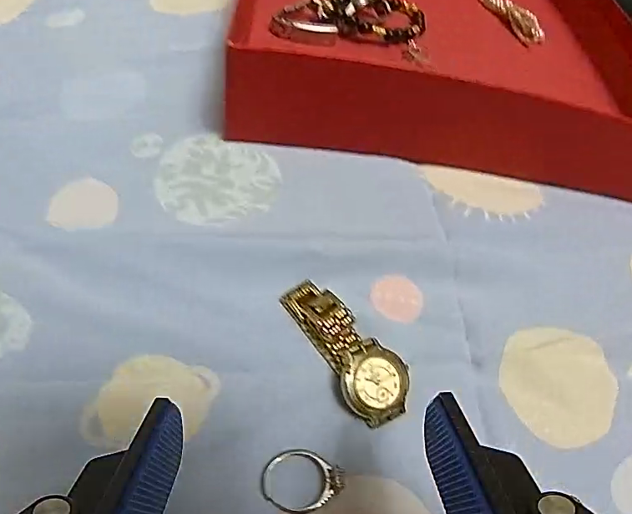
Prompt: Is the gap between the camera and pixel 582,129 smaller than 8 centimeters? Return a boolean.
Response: False

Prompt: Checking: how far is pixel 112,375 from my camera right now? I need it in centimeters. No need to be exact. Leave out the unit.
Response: 15

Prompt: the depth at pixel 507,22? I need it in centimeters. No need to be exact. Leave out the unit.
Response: 32

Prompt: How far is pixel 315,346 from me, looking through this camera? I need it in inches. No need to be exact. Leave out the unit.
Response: 7

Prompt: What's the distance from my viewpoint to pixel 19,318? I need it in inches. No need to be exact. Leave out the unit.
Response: 6

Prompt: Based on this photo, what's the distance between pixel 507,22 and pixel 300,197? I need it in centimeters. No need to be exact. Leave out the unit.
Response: 24

